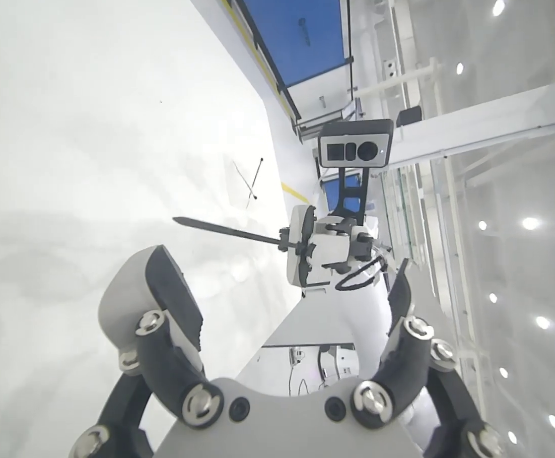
[INFO] estimated depth of the point at (426,194): 4.0 meters
[INFO] the point at (538,191) depth from viewpoint: 2.4 meters
[INFO] measured depth of the point at (416,211): 4.1 meters
[INFO] proximity winner the point at (278,136) vs the point at (262,267): the point at (262,267)
[INFO] the point at (360,65) distance to camera: 3.6 meters
